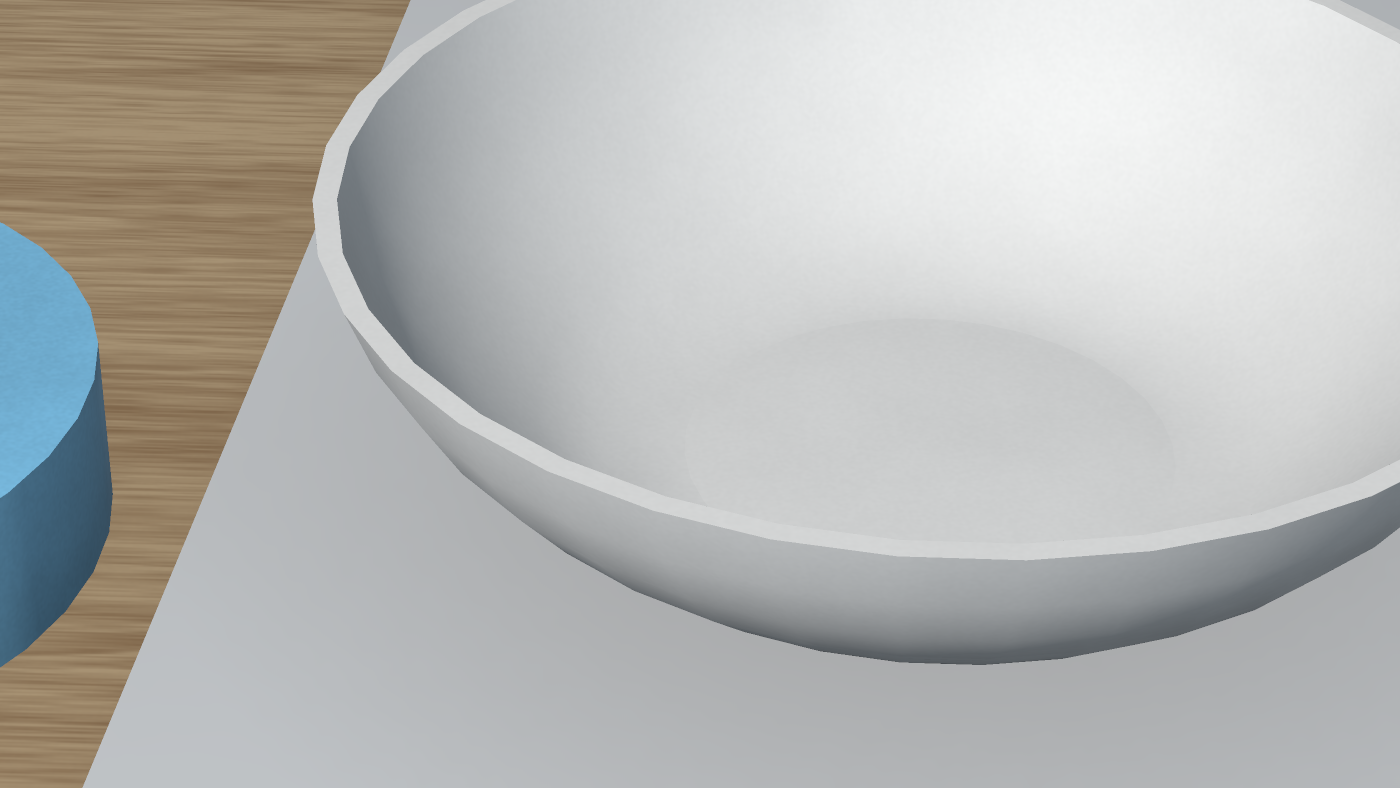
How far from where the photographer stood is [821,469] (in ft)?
1.481

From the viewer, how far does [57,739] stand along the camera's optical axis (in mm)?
426

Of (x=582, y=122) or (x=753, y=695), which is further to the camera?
(x=582, y=122)

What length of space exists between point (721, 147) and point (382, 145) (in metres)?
0.061

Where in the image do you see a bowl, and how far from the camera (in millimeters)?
[897,302], 485 millimeters

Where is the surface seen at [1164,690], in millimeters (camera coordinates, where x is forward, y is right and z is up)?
(420, 56, -36)

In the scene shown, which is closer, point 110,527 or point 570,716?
point 570,716

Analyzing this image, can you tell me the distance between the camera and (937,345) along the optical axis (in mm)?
477

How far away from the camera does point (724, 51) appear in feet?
1.623

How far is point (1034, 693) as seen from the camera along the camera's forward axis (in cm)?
42.0

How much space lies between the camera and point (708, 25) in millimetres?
494

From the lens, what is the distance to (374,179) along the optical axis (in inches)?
17.58

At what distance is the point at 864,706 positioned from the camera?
41.7 cm

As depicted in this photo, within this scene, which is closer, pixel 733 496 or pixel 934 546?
pixel 934 546

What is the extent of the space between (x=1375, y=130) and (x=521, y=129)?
4.53 inches

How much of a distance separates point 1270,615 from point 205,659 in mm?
131

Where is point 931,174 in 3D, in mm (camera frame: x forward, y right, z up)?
(496, 33, 31)

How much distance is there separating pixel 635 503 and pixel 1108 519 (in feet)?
0.289
